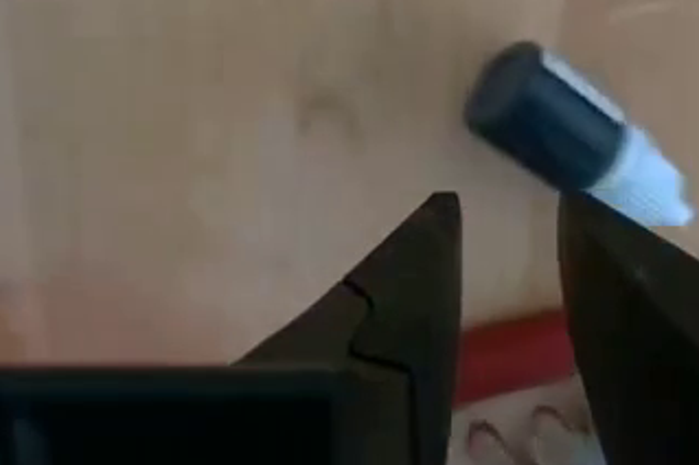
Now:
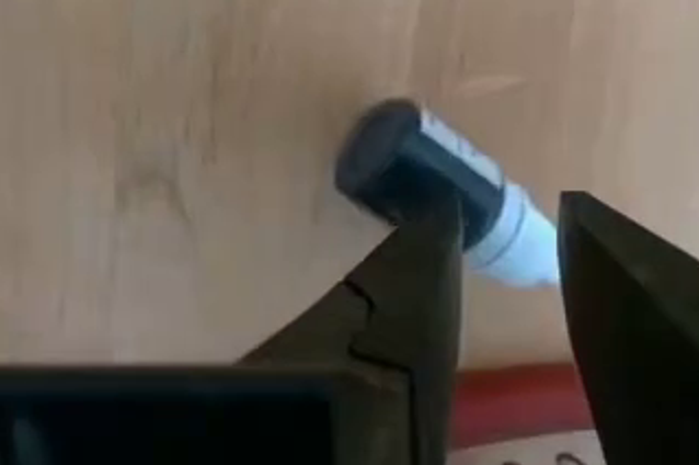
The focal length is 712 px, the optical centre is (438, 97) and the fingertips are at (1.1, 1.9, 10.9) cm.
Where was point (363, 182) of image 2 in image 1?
[488, 119]
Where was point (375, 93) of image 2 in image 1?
[528, 22]
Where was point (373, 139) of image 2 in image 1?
[501, 78]
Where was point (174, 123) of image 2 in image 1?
[346, 57]
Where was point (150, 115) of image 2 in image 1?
[325, 50]
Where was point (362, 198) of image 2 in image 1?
[485, 134]
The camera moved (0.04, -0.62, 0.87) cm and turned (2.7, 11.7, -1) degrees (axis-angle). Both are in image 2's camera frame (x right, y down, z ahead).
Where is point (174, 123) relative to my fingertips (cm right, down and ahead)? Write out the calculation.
In image 1: (346, 57)
Lens distortion: small
Corrected for the turn = (346, 57) rotated by (-2.7, -11.7, 1) degrees = (193, 87)
Shift in y = 87 - 123 = -36 px
Pixels from centre = 87 - 97 = -10 px
Depth = (focal length * move down - pixels from centre * move ahead) / shift = (712 * (-0.62) - (-10) * 0.87) / (-36) = (-441.44 - (-8.7)) / (-36) = -432.74 / (-36) = 12.0 cm
Right of the camera = (x - centre x) * depth / focal length = (174 - 438) * 12.0 / 712 = -4.4 cm
Down from the camera = (y - centre y) * depth / focal length = (123 - 97) * 12.0 / 712 = 0.4 cm
From the fingertips = (right, down, depth) - fingertips = (-4.4, 0.4, 12.0) - (1.1, 1.9, 10.9) = (-5.5, -1.5, 1.1) cm
Between the fingers? no
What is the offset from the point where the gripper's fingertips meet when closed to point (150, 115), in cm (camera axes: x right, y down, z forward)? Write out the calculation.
In image 1: (325, 50)
Lens distortion: small
Corrected for the turn = (325, 50) rotated by (-2.7, -11.7, 1) degrees = (170, 79)
Shift in y = 79 - 115 = -36 px
Pixels from centre = 79 - 97 = -18 px
Depth = (focal length * move down - pixels from centre * move ahead) / shift = (712 * (-0.62) - (-18) * 0.87) / (-36) = (-441.44 - (-15.66)) / (-36) = -425.78 / (-36) = 11.8 cm
Right of the camera = (x - centre x) * depth / focal length = (150 - 438) * 11.8 / 712 = -4.8 cm
Down from the camera = (y - centre y) * depth / focal length = (115 - 97) * 11.8 / 712 = 0.3 cm
From the fingertips = (right, down, depth) - fingertips = (-4.8, 0.3, 11.8) - (1.1, 1.9, 10.9) = (-5.9, -1.6, 0.9) cm
Between the fingers? no
